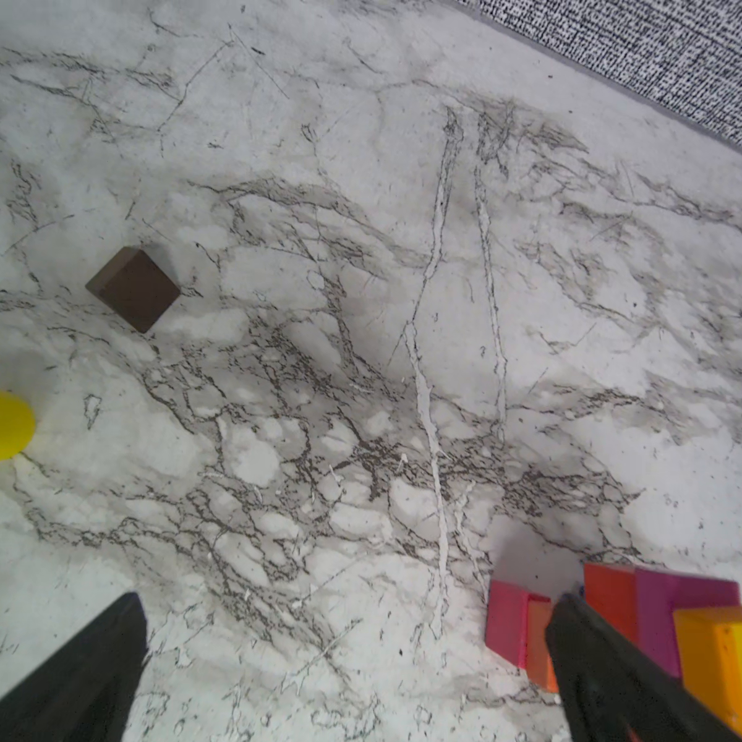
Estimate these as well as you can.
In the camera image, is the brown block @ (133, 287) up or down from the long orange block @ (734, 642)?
up

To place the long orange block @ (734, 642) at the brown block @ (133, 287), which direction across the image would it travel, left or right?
left

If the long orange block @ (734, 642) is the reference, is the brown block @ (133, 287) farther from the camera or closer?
farther

